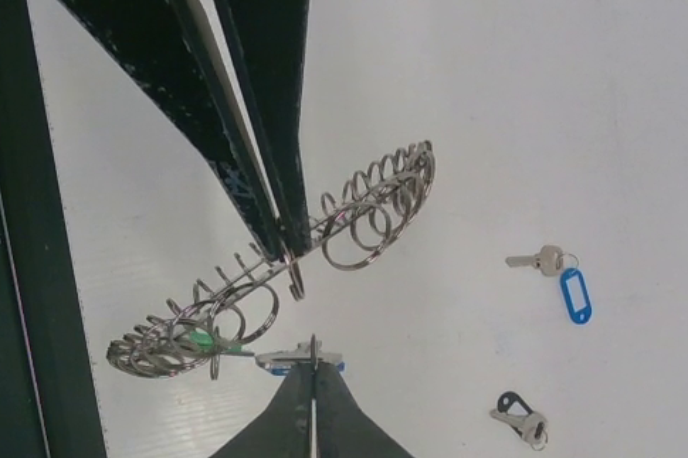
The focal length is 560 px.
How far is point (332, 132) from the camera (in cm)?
39.7
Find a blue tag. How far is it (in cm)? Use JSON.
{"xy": [576, 297], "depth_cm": 45.8}
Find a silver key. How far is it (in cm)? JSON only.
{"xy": [548, 260], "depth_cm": 44.9}
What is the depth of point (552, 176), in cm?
45.0
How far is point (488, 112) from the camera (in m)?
0.433
